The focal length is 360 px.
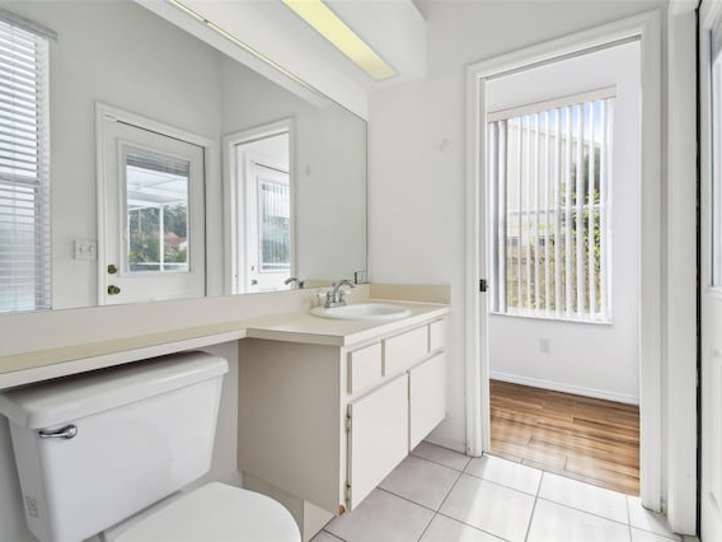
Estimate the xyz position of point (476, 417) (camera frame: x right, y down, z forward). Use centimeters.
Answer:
(62, 80, 195)

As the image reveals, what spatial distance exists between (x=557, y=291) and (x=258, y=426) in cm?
247

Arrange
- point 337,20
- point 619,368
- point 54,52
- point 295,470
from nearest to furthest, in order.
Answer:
point 54,52 < point 295,470 < point 337,20 < point 619,368

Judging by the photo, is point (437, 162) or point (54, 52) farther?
point (437, 162)

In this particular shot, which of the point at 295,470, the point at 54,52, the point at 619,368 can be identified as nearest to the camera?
the point at 54,52

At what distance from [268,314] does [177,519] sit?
2.63 ft

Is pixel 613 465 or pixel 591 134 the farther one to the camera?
pixel 591 134

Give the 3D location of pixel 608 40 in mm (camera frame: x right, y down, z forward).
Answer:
(1113, -1037, 1604)

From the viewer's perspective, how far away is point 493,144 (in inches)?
125

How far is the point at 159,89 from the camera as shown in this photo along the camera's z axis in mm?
1254

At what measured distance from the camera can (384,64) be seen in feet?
6.40

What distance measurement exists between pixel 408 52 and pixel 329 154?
67cm

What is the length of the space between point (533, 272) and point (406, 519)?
86.8 inches

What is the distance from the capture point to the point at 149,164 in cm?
123

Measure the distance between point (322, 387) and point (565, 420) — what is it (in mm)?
1937

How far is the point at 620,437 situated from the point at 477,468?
3.29ft

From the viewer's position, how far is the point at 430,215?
6.81 feet

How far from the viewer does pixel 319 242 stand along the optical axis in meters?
1.94

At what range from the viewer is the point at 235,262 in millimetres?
1491

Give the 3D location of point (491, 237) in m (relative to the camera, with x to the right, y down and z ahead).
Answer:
(1.16, -0.30, 3.20)

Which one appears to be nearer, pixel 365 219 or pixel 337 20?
pixel 337 20

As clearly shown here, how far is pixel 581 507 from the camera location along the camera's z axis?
154 centimetres

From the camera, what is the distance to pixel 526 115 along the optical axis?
2.98 m
